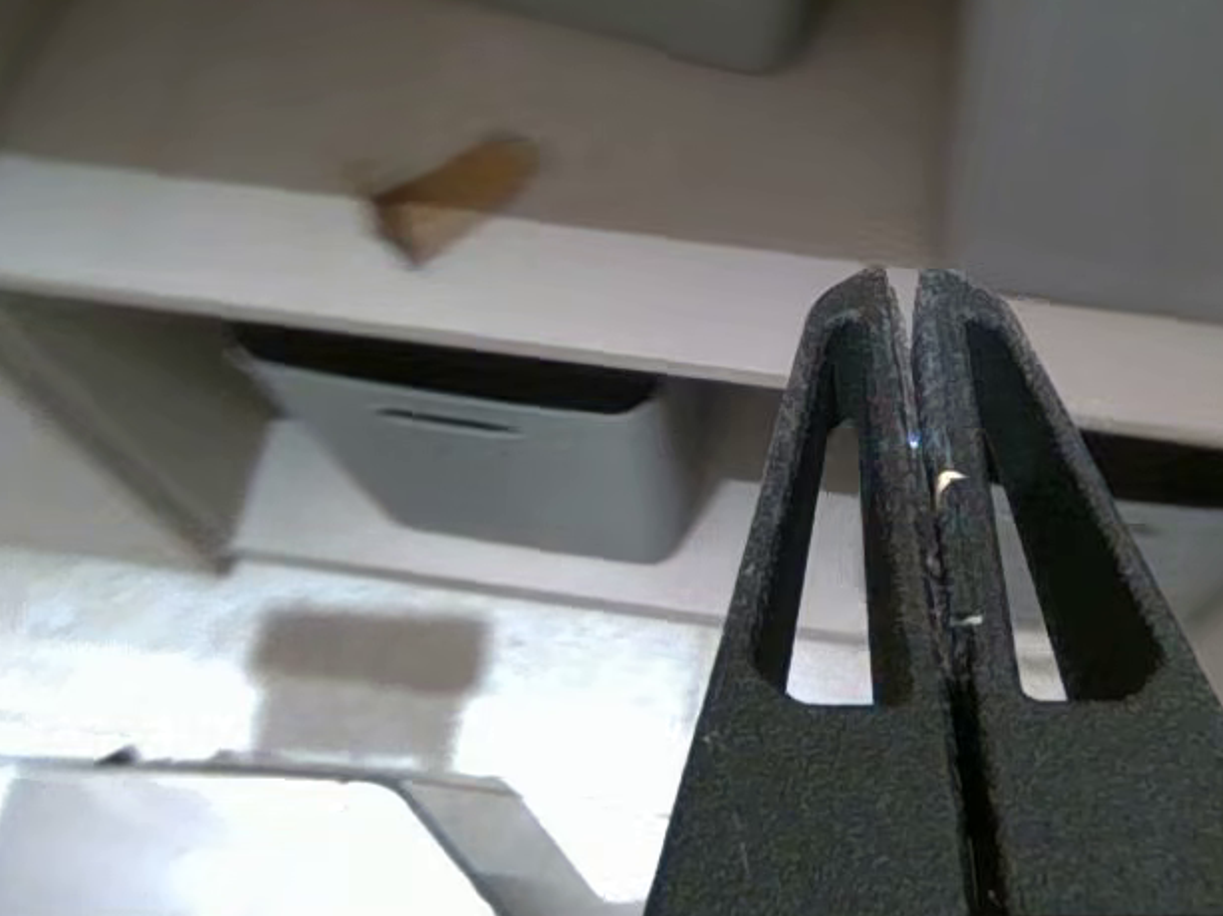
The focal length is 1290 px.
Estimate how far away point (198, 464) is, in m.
0.88
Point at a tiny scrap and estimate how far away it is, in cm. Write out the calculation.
Pixel: (427, 212)
Endpoints: (380, 235), (538, 164)
Apparent span = sqrt((538 - 380)^2 + (235 - 164)^2) = 173 px
Physical span: about 8.4 cm
Distance = focal length * physical span / apparent span = 1290 * 8.4 / 173 = 62.6 cm
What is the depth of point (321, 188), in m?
0.63
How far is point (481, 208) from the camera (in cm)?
62.9
